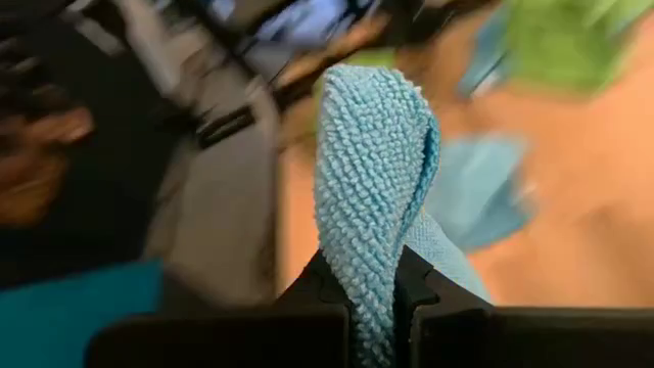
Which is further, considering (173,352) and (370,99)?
(370,99)

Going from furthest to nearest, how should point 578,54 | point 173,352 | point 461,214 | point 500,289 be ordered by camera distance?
1. point 578,54
2. point 461,214
3. point 500,289
4. point 173,352

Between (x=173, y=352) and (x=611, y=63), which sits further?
(x=611, y=63)

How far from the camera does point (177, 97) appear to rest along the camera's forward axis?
80.0 centimetres

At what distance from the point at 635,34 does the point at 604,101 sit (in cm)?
13.0

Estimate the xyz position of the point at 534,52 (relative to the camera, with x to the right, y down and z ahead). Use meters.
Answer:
(0.322, -0.210, 0.523)

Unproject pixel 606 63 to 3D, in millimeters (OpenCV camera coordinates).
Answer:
(392, -173, 470)

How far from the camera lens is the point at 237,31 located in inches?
25.96

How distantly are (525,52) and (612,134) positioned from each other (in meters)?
0.19

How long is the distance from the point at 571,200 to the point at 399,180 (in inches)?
17.85

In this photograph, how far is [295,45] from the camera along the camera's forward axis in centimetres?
71.3

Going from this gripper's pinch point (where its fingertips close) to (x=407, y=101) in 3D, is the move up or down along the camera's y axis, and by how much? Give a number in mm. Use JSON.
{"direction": "up", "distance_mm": 36}

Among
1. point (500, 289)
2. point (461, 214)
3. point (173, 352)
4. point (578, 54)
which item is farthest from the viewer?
point (578, 54)

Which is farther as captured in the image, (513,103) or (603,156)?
(513,103)

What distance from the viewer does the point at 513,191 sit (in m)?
0.45

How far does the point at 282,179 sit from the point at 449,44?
439 mm

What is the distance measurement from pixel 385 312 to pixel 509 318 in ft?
0.10

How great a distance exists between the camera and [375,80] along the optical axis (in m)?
0.07

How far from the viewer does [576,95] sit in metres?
0.48

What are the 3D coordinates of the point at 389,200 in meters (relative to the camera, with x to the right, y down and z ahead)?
(0.012, 0.003, 0.069)

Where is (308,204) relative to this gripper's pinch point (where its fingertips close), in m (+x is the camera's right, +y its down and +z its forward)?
(-0.058, 0.021, 0.523)

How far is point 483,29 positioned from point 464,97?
0.14m

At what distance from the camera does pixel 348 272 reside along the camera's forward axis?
0.07 meters

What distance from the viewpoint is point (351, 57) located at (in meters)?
0.76

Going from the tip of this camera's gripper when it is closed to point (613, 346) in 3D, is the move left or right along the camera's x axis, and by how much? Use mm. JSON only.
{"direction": "right", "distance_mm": 19}

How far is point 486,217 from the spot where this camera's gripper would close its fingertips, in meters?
0.39

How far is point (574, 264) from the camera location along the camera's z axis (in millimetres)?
383
